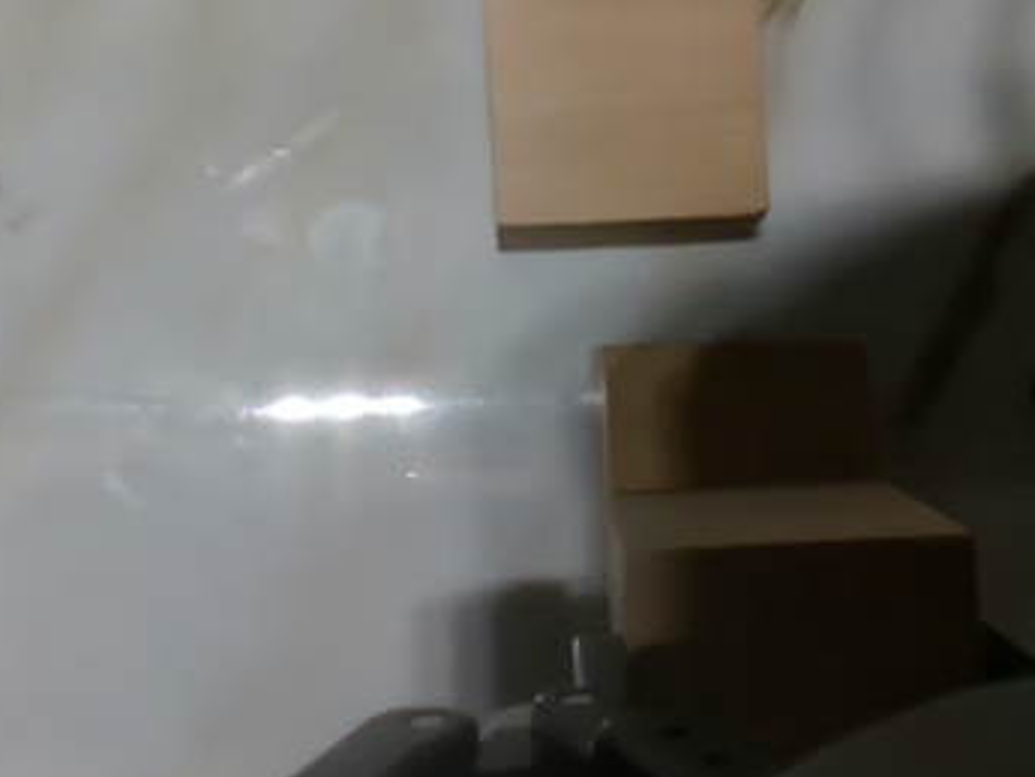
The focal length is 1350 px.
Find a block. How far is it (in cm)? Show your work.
Pixel: (622, 34)
Endpoints: (489, 101), (759, 86)
Apparent span = sqrt((759 - 489)^2 + (101 - 86)^2) = 270 px
Actual span ≈ 4.9 cm
Depth = focal length * actual span / apparent span = 1350 * 4.9 / 270 = 24.5 cm
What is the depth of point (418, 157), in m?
0.291
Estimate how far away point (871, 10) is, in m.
0.296
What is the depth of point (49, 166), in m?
0.287
